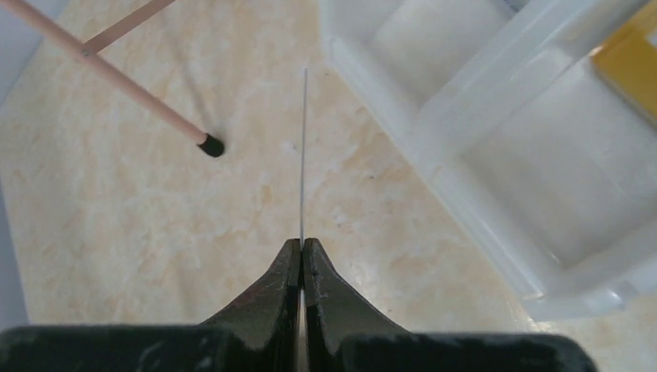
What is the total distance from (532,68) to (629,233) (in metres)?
0.12

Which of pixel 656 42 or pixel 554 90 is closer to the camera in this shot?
pixel 656 42

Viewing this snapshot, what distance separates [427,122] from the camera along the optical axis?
23.0 centimetres

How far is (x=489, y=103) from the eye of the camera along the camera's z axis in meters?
0.22

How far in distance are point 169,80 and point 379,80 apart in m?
0.30

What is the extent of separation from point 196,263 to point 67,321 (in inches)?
14.62

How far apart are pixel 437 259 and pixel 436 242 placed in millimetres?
13

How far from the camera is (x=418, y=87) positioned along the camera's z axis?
0.31m

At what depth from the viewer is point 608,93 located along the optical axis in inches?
9.62

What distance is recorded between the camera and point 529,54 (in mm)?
199

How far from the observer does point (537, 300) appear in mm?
232

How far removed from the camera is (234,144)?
1.389 feet

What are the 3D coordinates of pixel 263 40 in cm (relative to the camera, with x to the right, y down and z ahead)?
(-6.4, -14.2, 39.6)

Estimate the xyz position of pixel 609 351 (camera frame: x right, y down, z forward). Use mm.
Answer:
(171, 101, 252)

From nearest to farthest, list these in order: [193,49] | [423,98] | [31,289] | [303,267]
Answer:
1. [303,267]
2. [423,98]
3. [193,49]
4. [31,289]

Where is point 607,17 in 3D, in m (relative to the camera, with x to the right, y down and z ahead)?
(0.136, -0.082, 0.203)

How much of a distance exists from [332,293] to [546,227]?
0.22 meters

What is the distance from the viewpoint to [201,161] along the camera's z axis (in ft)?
1.49

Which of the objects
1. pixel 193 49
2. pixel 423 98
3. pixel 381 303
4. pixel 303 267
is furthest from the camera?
pixel 193 49

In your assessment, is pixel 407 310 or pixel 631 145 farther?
pixel 407 310

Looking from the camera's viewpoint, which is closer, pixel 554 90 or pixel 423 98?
pixel 554 90

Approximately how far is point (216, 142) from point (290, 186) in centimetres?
10.0

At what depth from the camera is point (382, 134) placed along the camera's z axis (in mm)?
331
